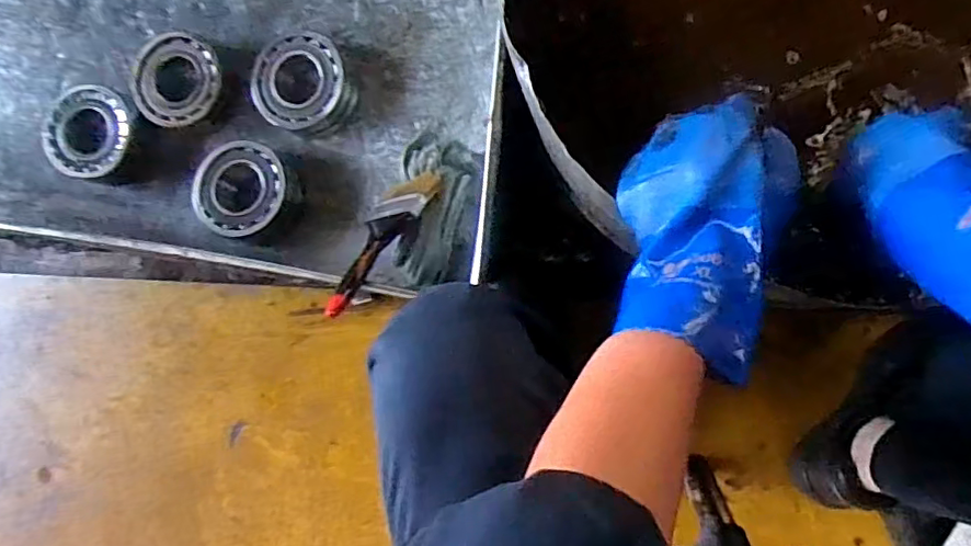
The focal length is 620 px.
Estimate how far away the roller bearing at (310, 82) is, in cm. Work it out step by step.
Edges: (249, 91), (357, 91)
Actual span parallel to the image plane: about 12.7 cm
Span in pixels = 357 - 249 = 108 px
Depth = focal length * actual span / span in pixels = 620 * 12.7 / 108 = 72.9 cm
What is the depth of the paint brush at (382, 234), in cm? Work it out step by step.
Edges: (436, 171), (323, 312)
Actual span parallel to the image plane: about 19.0 cm
Span in pixels = sqrt((436 - 323)^2 + (312 - 171)^2) = 181 px
Depth = focal length * actual span / span in pixels = 620 * 19.0 / 181 = 65.1 cm
